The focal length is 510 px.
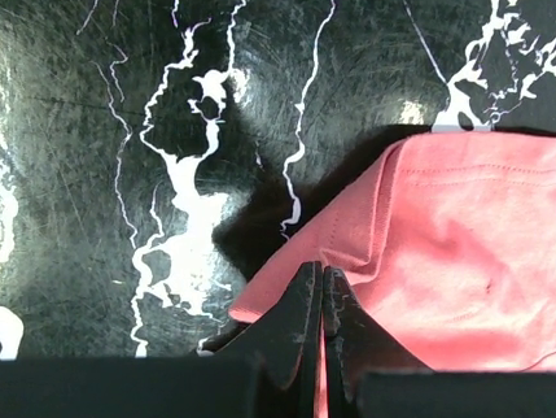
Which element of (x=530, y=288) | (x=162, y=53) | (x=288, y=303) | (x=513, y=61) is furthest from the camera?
(x=530, y=288)

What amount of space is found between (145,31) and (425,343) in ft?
0.562

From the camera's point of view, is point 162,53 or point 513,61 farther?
point 513,61

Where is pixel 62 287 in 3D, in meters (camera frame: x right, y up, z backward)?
(-0.071, -0.026, -0.176)

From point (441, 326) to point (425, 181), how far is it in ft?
0.244

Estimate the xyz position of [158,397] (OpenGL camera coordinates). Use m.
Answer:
(-0.008, -0.012, -0.033)

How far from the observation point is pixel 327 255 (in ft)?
0.569

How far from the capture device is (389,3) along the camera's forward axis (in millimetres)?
158

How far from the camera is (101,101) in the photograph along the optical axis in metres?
0.153

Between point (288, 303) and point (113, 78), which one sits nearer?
point (288, 303)

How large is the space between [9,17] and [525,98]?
17.1cm

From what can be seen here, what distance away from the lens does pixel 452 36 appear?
0.168m

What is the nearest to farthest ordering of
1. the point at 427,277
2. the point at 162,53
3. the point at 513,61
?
the point at 162,53 < the point at 513,61 < the point at 427,277

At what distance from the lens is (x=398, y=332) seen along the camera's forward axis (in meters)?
0.216

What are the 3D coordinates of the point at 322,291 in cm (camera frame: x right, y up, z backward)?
(1.1, -2.0, -12.0)

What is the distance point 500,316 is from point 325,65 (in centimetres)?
14.5

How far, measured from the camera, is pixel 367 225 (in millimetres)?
172

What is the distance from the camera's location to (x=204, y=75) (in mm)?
156

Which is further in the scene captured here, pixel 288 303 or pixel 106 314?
pixel 106 314

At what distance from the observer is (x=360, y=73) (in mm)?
166

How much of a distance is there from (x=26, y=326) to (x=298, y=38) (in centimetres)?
13.2

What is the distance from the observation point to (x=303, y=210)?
0.604 ft

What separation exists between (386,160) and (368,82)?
28mm
